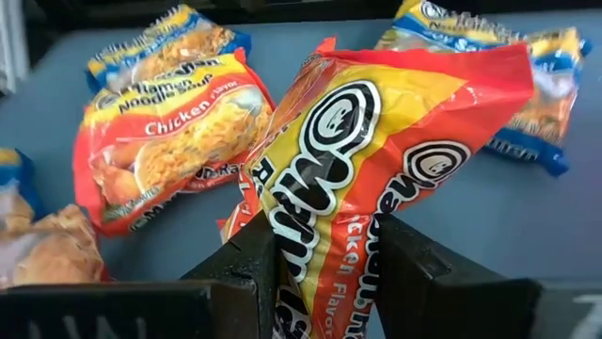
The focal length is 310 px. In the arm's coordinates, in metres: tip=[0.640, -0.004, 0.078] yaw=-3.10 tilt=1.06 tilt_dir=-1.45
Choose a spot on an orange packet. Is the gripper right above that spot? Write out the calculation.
Orange packet: at (377, 141)
Going straight down, the gripper lands at: (325, 220)
Offset right in the image ≈ 0.015 m
Offset up in the image ≈ -0.005 m, ignoring height (the point only appears above the landing spot because of the viewpoint)
Image right, in the arm's axes = (cos(yaw), sin(yaw)) = (cos(-3.10), sin(-3.10)) = (-0.999, -0.042)
Image up, in the arm's axes = (-sin(yaw), cos(yaw)) = (0.042, -0.999)
Move = offset right × image right + offset up × image up = 0.015 × (-0.999, -0.042) + (-0.005) × (0.042, -0.999) = (-0.015, 0.004) m
New position = tip + move = (0.640, -0.004) + (-0.015, 0.004) = (0.625, 0.000) m
Distance to move = √((-0.015)² + 0.004²) = 0.016 m
Lined up (within 0.02 m)? 0.016 < 0.02, so yes
